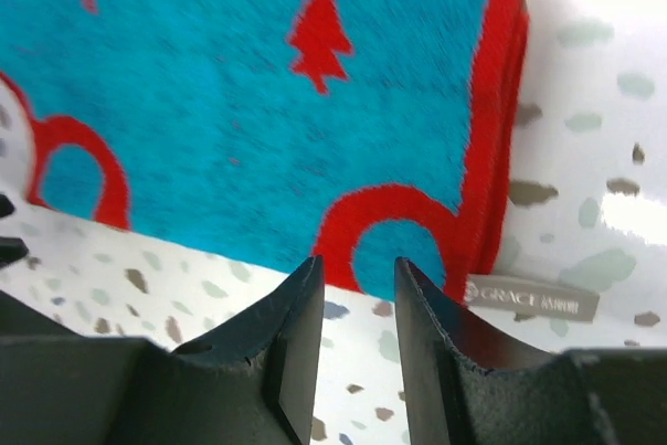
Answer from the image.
need to line the fingers up with the towel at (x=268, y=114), which way, left or right?
=> left
Would the gripper still be short of the towel after advancing 9.5cm in the direction it points?
=> no
